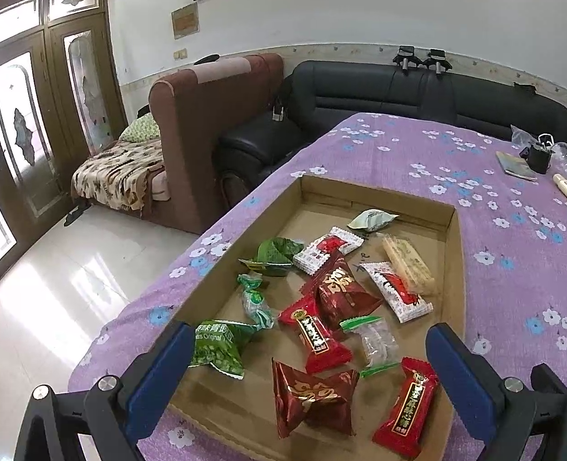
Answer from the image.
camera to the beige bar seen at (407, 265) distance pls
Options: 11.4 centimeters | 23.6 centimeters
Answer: 23.6 centimeters
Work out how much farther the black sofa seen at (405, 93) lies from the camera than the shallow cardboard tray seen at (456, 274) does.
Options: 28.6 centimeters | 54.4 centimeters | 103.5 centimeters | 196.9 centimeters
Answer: 103.5 centimeters
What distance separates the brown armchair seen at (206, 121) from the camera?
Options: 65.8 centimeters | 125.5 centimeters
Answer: 125.5 centimeters
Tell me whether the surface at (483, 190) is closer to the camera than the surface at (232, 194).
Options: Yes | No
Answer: Yes
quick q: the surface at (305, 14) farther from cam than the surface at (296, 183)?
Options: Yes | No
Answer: Yes
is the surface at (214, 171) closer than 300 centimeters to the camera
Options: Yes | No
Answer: Yes
